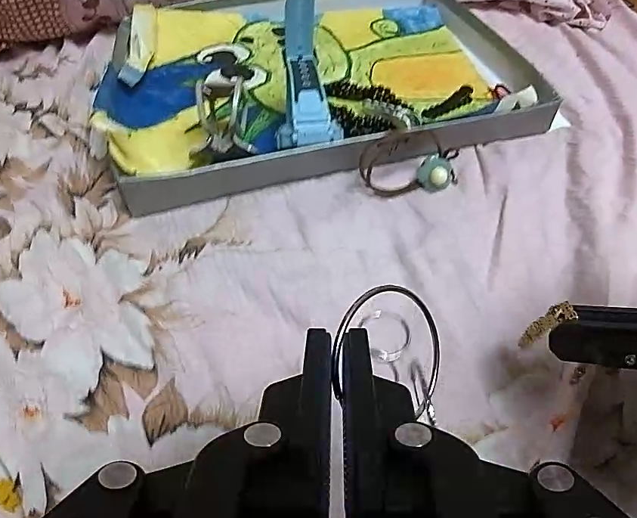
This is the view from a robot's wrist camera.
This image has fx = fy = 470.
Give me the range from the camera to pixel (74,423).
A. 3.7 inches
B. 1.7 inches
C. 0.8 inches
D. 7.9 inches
D.
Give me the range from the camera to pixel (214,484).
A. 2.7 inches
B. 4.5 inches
A.
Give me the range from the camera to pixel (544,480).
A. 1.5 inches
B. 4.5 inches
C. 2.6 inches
C.
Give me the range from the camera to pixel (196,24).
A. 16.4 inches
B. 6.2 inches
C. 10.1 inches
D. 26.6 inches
A.
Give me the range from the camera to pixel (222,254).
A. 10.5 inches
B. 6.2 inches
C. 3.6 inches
A.
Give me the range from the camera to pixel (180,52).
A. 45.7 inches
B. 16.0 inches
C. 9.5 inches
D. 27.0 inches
B.
